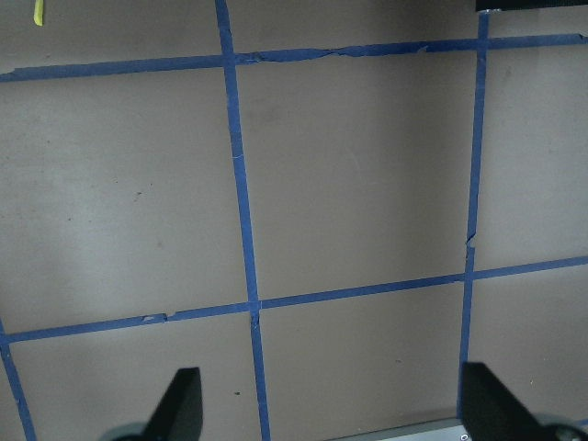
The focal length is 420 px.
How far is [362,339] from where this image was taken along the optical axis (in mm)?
474

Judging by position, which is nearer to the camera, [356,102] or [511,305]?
[356,102]

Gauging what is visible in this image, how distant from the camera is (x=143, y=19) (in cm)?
35.0

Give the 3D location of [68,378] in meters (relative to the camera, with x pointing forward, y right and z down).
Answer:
(0.432, -0.234, 0.162)

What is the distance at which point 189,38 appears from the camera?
359 mm

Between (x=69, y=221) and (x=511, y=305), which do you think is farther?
(x=511, y=305)

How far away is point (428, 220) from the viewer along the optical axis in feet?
1.46

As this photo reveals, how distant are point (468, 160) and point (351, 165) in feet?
0.40

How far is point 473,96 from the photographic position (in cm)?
41.3

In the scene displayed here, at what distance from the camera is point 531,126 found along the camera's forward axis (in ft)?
1.42

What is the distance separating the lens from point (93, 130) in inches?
14.49

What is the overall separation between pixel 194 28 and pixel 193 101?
59mm

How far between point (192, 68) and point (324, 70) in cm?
11.7

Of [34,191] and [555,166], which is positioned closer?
[34,191]

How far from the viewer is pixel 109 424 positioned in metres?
0.46

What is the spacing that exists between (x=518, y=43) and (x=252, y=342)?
0.40 meters

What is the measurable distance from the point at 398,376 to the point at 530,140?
298 mm

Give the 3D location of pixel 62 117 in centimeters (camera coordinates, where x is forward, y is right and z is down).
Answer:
(36.1, -20.0, -8.8)

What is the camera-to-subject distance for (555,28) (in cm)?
40.6

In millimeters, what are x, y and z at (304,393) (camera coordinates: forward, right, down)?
(483, 8, 198)

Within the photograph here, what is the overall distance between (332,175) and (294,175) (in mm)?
37
